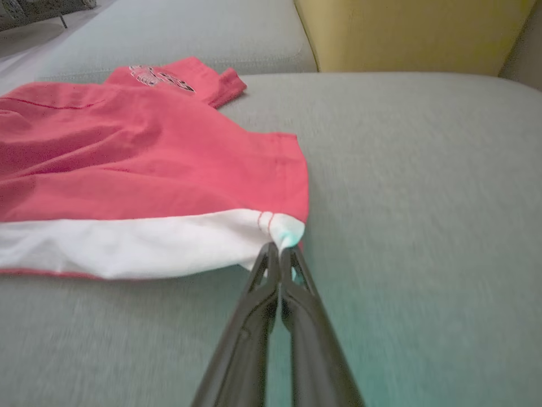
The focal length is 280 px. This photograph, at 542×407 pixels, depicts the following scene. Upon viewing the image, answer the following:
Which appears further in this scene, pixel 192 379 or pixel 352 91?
pixel 352 91

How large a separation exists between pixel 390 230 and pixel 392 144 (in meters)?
0.098

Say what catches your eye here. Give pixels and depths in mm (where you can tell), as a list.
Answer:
- yellow cushion [410, 34]: 405 mm
- leg hem [282, 229]

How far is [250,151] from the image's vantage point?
20.6 centimetres

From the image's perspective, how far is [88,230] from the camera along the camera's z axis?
164mm

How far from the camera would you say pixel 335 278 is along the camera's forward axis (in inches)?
6.46

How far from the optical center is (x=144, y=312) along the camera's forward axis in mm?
155

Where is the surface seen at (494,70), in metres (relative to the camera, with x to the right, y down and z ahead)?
(0.361, -0.215, 0.438)

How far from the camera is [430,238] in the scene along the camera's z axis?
0.179 meters

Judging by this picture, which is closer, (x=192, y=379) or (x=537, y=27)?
(x=192, y=379)

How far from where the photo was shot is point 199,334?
0.485ft

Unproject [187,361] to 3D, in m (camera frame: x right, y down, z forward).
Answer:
(-0.041, 0.079, 0.141)

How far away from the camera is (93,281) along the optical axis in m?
0.164

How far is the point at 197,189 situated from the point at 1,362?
0.135 meters

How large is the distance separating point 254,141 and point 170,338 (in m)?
0.144

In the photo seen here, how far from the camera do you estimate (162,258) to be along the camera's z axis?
5.83 inches

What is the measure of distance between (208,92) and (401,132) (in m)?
0.201

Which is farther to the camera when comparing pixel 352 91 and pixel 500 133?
pixel 352 91
